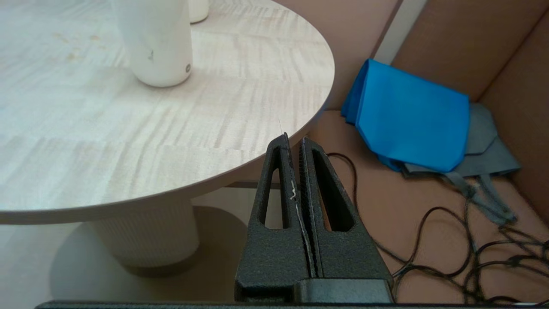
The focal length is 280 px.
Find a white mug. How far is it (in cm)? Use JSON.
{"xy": [153, 19], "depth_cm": 26.3}
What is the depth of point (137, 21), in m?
0.27
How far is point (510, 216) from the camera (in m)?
0.63
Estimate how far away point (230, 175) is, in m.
0.25
